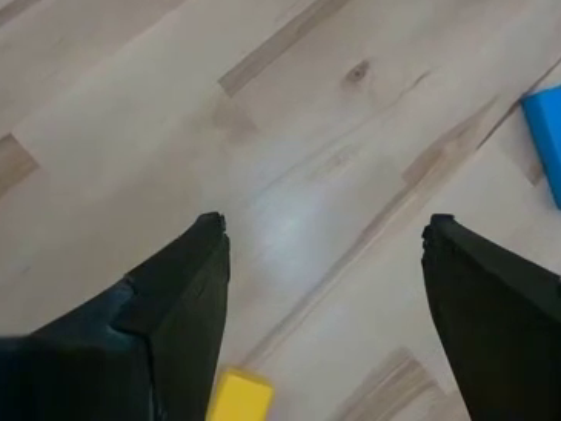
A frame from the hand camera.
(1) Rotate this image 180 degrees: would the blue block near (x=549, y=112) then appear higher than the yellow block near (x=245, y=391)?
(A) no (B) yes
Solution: A
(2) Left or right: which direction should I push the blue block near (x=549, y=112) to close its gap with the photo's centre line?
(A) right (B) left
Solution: B
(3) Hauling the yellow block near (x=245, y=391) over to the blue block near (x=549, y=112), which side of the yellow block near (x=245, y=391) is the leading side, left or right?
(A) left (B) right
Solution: B
